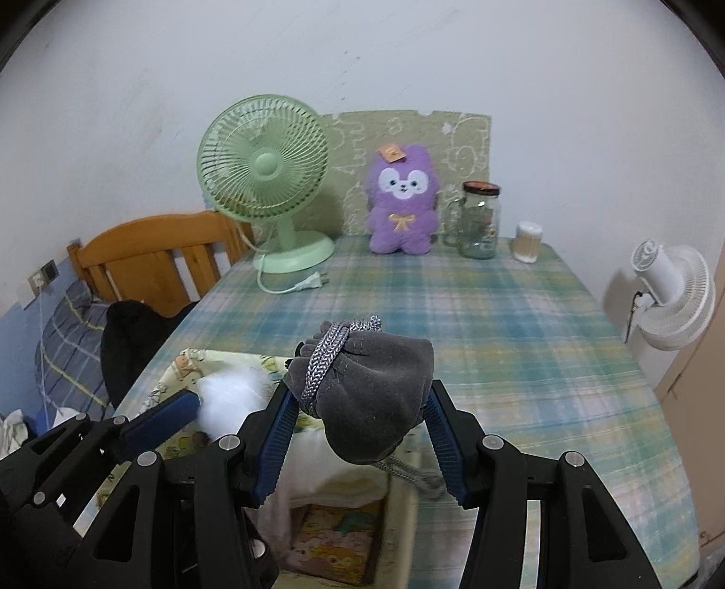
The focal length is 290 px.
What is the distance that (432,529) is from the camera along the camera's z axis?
16.2 cm

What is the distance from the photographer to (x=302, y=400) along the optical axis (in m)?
0.100

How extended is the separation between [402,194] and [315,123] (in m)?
0.203

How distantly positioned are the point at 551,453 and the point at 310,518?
0.714 feet

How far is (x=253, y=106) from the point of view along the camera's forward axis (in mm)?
344

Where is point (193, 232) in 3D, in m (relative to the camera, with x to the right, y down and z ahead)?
(-0.441, -0.170, 0.655)

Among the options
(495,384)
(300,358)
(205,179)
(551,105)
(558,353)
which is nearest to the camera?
(300,358)

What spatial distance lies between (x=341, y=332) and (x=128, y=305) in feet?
2.774

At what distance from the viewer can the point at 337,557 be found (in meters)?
0.125

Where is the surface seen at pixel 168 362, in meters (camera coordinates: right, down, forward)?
(-0.275, 0.092, 0.335)

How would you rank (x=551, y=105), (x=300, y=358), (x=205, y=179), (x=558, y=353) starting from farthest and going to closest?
(x=551, y=105)
(x=205, y=179)
(x=558, y=353)
(x=300, y=358)

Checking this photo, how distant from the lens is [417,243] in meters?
0.536

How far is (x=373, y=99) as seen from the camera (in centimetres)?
49.0

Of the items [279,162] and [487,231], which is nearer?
[279,162]

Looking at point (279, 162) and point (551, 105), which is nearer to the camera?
point (279, 162)

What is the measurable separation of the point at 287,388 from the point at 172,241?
0.785 meters

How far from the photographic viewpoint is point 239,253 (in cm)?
67.0

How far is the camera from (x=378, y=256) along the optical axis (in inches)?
21.79

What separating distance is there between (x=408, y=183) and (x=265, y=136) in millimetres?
267

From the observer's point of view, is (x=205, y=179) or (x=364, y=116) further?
(x=364, y=116)

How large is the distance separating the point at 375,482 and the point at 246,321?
32.4 cm

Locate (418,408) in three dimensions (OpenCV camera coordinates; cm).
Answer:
(2.0, 4.0, 9.6)

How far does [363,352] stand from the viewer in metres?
0.106
